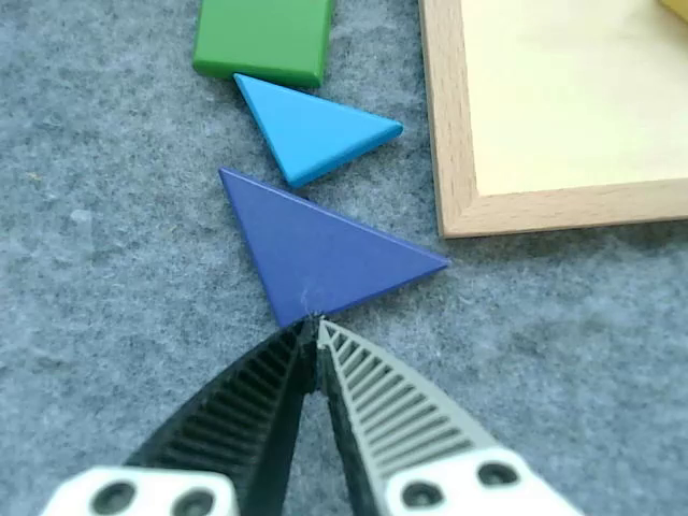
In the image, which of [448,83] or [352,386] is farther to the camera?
[448,83]

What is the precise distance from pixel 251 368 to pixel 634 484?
10.3cm

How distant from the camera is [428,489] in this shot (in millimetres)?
72

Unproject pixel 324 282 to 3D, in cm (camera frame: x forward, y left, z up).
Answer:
(12.3, 0.5, -0.7)

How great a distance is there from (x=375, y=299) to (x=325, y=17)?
7.6cm

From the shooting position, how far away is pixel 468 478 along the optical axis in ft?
0.236

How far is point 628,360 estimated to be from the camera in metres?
0.126

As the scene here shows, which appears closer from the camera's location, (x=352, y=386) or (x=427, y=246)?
(x=352, y=386)

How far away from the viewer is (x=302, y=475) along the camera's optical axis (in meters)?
0.130

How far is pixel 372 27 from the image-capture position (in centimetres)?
13.5

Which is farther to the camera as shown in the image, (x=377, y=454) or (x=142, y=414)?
(x=142, y=414)

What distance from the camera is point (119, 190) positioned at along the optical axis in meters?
0.137

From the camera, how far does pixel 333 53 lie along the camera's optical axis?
0.136 m

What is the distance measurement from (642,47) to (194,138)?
0.124 meters

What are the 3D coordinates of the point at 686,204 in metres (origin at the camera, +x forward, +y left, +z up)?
(0.120, -0.085, 0.013)

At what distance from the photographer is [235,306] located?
133 mm
